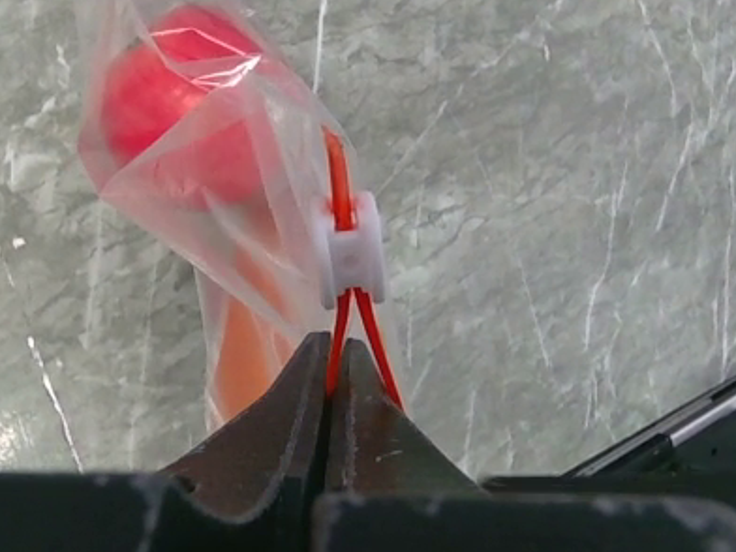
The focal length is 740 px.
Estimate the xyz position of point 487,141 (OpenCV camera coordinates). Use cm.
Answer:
(7.3, -8.3, 45.1)

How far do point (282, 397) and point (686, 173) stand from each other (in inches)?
19.64

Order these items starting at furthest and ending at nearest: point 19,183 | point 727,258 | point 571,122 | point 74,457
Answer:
point 727,258 → point 571,122 → point 74,457 → point 19,183

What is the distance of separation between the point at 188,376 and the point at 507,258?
21.0 cm

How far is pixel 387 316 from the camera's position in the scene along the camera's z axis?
1.418ft

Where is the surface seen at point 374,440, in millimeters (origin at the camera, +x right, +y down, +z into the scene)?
(1, 20, 91)

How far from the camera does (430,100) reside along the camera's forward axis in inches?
16.96

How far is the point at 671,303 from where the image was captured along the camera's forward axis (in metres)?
0.54

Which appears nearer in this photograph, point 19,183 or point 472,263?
point 19,183

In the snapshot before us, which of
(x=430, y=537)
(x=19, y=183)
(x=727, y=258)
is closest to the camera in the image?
(x=430, y=537)

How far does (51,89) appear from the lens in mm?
341

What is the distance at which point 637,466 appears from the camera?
52.9 centimetres

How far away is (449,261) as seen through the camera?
44.8 cm

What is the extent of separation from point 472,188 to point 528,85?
7.7 cm

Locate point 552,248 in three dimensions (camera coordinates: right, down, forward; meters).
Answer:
(0.122, -0.018, 0.483)

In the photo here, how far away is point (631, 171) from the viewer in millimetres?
507

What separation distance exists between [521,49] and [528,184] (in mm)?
84

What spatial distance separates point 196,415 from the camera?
0.39 metres

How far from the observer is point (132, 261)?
0.36m

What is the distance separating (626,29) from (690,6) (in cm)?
6.5

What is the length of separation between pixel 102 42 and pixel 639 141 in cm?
35.4

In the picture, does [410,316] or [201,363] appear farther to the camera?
[410,316]

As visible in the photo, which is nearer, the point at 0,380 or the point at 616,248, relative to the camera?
the point at 0,380
